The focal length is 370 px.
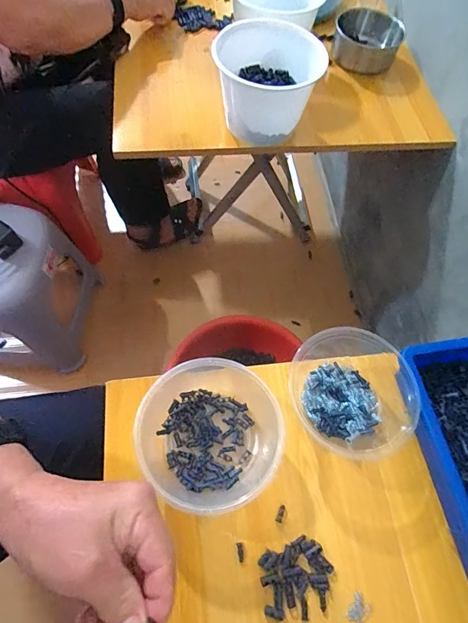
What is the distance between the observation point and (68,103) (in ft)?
2.462

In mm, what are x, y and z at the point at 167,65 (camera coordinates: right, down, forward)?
(-132, -493, 746)

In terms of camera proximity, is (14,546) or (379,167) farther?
(379,167)

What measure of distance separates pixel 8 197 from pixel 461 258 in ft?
3.189

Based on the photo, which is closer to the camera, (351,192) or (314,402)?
(314,402)

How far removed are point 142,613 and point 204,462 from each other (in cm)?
17.6

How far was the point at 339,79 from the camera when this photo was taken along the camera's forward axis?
29.09 inches

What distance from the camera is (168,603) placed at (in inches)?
8.89

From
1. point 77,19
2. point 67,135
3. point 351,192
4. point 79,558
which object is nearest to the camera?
point 79,558

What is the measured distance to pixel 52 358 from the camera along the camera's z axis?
915 mm

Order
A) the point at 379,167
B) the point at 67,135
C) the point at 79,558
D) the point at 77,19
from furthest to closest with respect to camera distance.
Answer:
the point at 379,167, the point at 67,135, the point at 77,19, the point at 79,558

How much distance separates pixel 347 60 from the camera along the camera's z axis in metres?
0.749

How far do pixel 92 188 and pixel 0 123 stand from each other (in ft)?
1.498

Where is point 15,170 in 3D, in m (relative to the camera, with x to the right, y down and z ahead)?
(-0.508, -0.330, 0.872)

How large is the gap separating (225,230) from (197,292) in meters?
0.222

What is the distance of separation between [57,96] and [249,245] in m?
0.620

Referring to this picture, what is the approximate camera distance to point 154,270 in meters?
1.125

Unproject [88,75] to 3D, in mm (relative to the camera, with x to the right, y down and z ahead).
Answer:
(-280, -455, 718)

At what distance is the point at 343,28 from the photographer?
2.432ft

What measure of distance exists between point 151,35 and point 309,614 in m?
0.985

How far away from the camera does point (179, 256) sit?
1139mm

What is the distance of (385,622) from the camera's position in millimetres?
343

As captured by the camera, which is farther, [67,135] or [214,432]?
[67,135]
